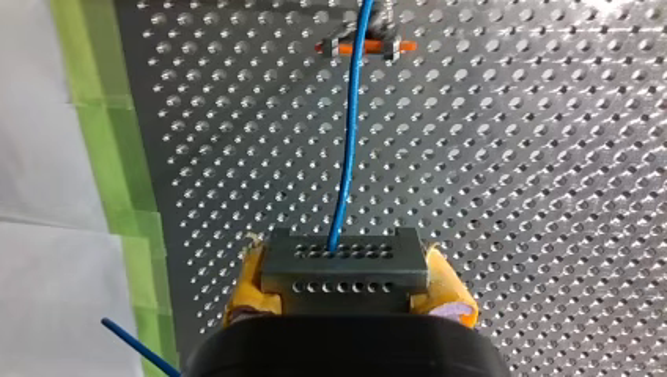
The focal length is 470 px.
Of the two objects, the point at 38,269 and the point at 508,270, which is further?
the point at 38,269

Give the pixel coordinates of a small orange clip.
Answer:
(375, 47)

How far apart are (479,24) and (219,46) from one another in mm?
186

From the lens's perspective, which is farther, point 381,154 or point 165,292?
point 165,292

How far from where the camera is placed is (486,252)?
0.400 meters

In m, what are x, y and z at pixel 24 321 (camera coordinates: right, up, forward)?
(-0.337, -0.129, 0.513)

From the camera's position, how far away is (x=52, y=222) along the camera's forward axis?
43.8 centimetres

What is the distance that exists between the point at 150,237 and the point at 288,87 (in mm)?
193

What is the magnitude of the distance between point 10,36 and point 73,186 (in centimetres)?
12.7

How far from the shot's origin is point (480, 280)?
412 millimetres

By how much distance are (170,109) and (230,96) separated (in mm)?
51

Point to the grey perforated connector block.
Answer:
(346, 272)

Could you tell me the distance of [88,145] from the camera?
1.305 ft

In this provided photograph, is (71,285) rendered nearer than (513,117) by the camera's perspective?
No

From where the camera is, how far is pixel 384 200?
38.9 centimetres

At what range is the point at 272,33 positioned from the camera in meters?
0.343

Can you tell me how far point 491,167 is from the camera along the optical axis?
14.61 inches

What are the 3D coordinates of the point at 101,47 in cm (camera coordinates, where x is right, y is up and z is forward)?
(-17.8, 11.7, 36.1)

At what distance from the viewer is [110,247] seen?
1.452 feet
